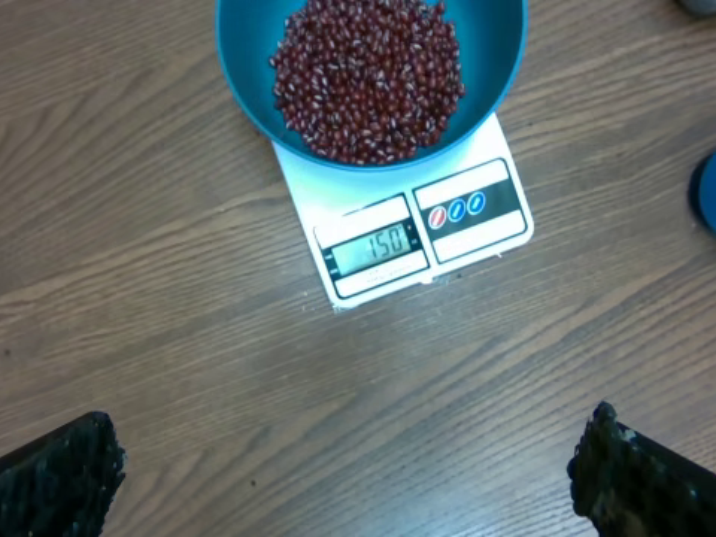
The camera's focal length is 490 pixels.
To point right at the teal bowl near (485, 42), I need to shift three inches right and three inches up.
The scale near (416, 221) sits thirteen inches from the camera.
Depth-wise, along the approach, the teal bowl lies in front of the fingers by ten inches.
Right now, the display near (382, 245) is ten inches from the gripper tips.
The side of the gripper that the scale is on is the right.
